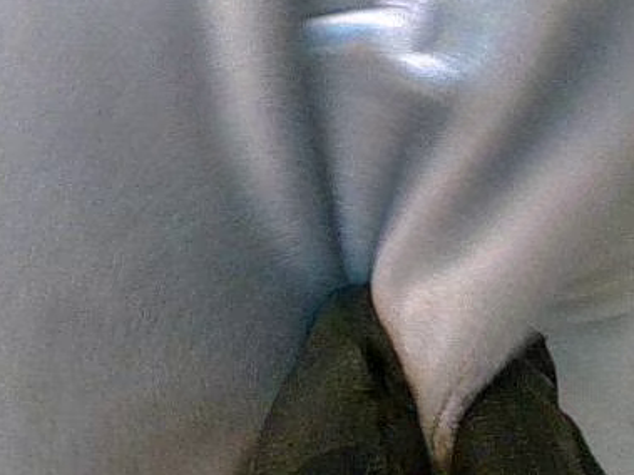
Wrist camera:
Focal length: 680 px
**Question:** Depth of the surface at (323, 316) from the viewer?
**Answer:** 8cm.

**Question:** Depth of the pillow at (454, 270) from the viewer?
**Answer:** 7cm.

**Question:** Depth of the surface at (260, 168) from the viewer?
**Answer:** 9cm.

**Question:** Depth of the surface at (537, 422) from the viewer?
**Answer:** 6cm.

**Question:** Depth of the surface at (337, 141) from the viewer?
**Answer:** 8cm.

